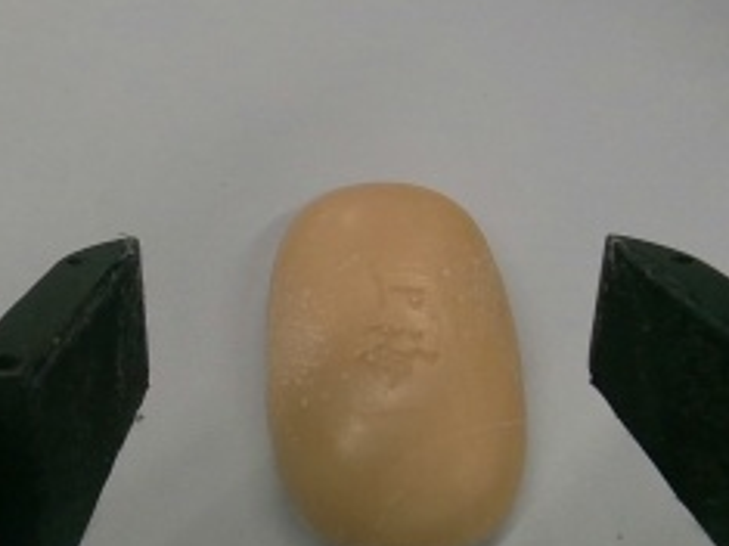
For this image, determine the depth of the spot at (x=221, y=54).

Along the camera's viewing axis, the spot at (x=221, y=54) is 228 mm out.

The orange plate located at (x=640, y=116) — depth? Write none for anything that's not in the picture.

none

Which one is closer up, the spot at (x=196, y=88) or the oval peach-coloured soap bar located at (x=395, y=367)? Write none for anything that's not in the picture.

Of the spot at (x=196, y=88) and the oval peach-coloured soap bar located at (x=395, y=367), the lower depth value goes to the oval peach-coloured soap bar located at (x=395, y=367).

In three-dimensional space, how far apart are the spot at (x=128, y=122) and the spot at (x=342, y=299)?

The Euclidean distance from the spot at (x=128, y=122) to the spot at (x=342, y=299) measures 105 mm.

